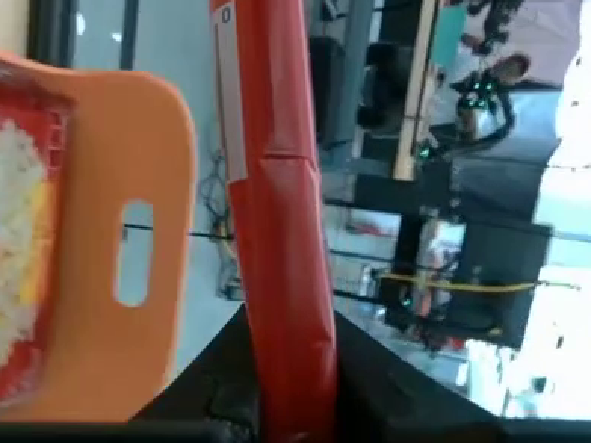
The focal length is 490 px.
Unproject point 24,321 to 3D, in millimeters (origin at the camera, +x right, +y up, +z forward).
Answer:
(-129, -48, 218)

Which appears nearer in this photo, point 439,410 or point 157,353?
point 439,410

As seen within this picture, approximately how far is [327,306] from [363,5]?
2594 mm

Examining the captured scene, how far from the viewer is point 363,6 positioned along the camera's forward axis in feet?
7.979

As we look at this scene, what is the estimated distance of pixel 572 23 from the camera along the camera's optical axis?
290.1cm

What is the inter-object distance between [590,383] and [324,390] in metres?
3.919

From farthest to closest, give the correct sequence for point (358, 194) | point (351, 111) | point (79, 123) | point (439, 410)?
point (358, 194), point (351, 111), point (79, 123), point (439, 410)

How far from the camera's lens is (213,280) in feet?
8.467

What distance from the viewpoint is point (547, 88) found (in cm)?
297.6

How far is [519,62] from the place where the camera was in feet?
9.774

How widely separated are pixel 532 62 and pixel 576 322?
1621 mm

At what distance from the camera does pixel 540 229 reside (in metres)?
2.477

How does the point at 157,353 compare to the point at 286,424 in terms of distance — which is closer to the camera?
the point at 286,424

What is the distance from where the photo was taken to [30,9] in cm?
26.8

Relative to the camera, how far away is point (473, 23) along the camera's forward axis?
2.846m

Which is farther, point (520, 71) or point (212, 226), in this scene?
point (520, 71)

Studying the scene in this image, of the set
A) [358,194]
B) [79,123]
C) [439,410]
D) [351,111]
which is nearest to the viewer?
[439,410]

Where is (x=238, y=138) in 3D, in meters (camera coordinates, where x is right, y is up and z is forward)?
(-0.009, 0.013, 0.075)

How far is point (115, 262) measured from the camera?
0.260 meters

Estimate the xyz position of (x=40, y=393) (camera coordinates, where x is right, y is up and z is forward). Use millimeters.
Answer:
(-131, -89, 234)

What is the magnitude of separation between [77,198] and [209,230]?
7.293 feet

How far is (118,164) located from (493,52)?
306.7cm

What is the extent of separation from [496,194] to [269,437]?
10.795ft
